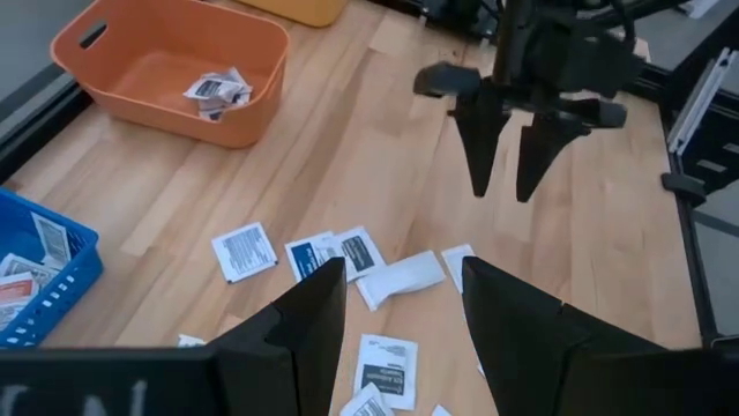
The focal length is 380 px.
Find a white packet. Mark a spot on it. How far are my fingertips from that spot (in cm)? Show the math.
Where the fingertips would meet: pixel (407, 276), depth: about 11.0 cm
White packet: pixel (413, 273), depth: about 37.5 cm
Forward = object depth - fingertip depth = 37.5 - 11.0 = 26.5 cm
Right of the fingertips: about 3.1 cm
Down from the fingertips: about 4.3 cm
Distance = sqrt(forward^2 + right^2 + down^2) = sqrt(26.5^2 + 3.1^2 + 4.3^2) = 27.0 cm
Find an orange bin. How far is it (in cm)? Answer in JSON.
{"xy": [168, 41], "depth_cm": 45.2}
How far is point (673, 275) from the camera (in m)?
0.437
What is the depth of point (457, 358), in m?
0.342
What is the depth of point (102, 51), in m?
0.398
